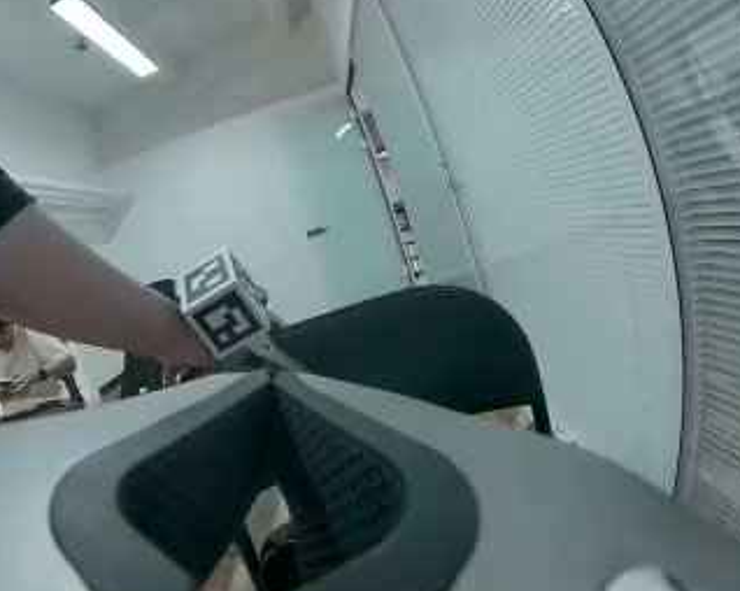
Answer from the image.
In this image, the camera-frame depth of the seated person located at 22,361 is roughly 4.2 ft.
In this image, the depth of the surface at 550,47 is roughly 2.3 ft.
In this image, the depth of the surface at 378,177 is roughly 12.3 ft.
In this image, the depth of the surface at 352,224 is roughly 12.5 ft.
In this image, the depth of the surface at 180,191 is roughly 11.1 ft.
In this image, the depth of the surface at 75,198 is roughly 8.4 ft.
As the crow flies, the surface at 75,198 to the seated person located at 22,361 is 6.9 ft.
